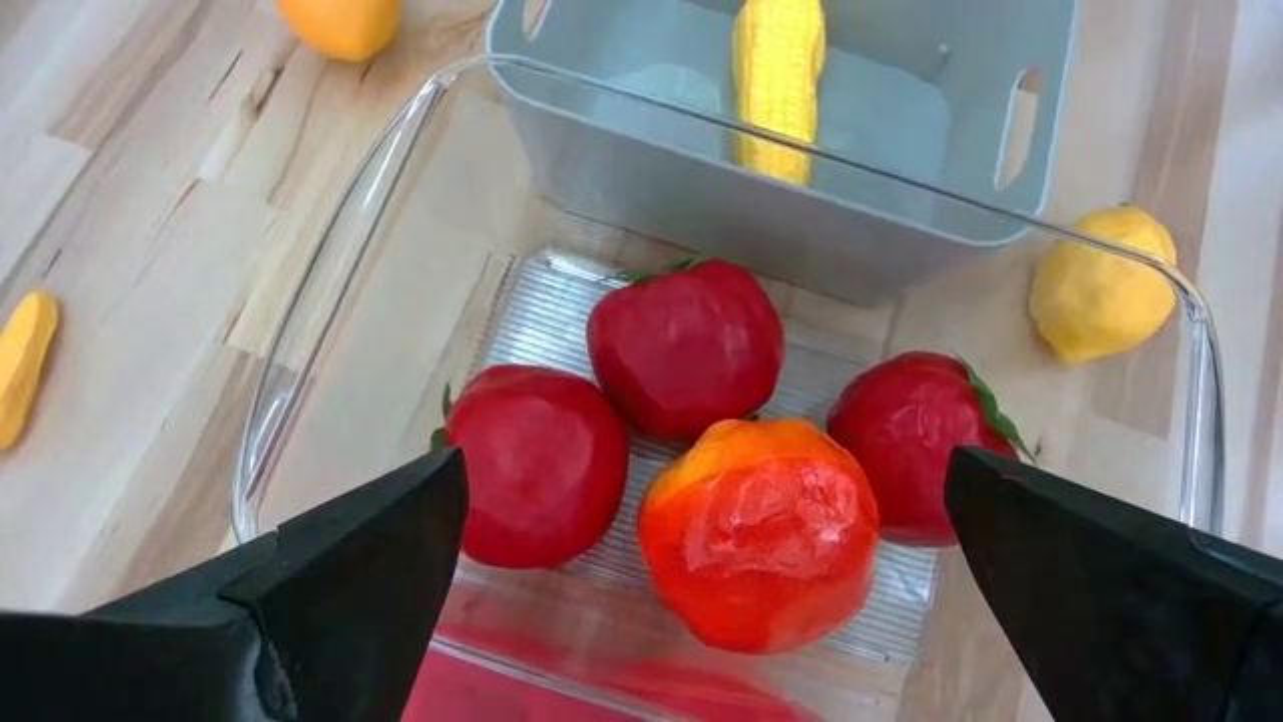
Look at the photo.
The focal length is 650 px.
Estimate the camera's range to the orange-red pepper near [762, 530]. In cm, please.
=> 18.3 centimeters
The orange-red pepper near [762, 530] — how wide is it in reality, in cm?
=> 7.2 centimeters
